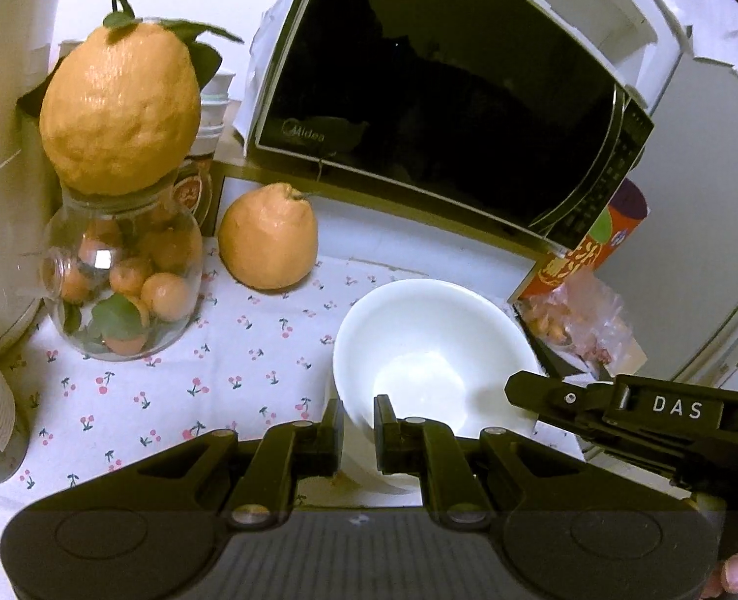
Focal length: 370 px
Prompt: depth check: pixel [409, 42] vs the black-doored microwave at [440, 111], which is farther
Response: The black-doored microwave at [440, 111]

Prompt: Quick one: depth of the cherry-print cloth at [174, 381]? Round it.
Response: 0.22 m

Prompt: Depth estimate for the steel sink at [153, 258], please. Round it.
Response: No steel sink visible

